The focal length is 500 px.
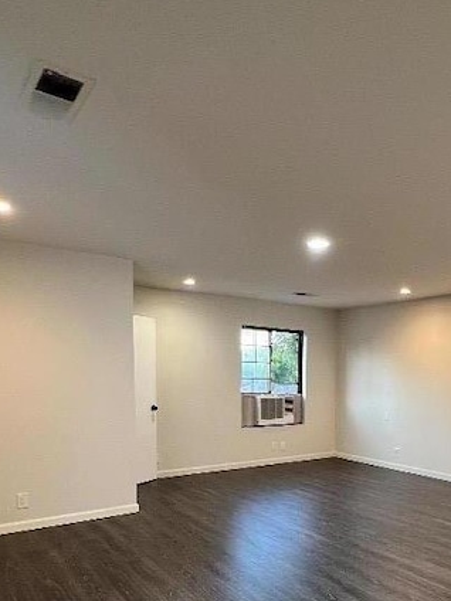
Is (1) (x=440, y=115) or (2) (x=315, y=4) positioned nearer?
(2) (x=315, y=4)

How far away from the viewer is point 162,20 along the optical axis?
1780mm

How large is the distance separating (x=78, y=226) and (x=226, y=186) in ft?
4.95

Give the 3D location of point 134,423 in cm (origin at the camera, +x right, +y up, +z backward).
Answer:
(-91, -127, -503)

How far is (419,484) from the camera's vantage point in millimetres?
5926

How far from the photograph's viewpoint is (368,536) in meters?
3.97

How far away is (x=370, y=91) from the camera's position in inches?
80.5

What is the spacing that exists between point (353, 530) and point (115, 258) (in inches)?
135

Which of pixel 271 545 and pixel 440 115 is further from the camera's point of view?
pixel 271 545

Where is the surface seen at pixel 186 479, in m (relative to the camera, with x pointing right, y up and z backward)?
(-0.52, -2.41, -6.41)

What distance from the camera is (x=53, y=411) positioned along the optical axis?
4.66m

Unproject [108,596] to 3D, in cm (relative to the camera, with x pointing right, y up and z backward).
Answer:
(-76, -190, -297)

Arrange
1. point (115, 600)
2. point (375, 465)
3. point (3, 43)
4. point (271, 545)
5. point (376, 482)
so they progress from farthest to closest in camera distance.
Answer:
1. point (375, 465)
2. point (376, 482)
3. point (271, 545)
4. point (115, 600)
5. point (3, 43)

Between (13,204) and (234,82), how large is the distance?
7.13ft

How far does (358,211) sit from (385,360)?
4.46m

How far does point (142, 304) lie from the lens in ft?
22.2

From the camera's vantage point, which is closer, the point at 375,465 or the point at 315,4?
the point at 315,4

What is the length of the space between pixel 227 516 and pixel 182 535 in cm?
68

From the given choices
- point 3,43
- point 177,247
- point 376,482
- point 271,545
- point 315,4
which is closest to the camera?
point 315,4

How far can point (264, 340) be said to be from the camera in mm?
7790

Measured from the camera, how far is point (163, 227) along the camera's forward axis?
13.2 ft

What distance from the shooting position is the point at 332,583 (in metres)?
3.02

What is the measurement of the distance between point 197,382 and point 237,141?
15.8 ft
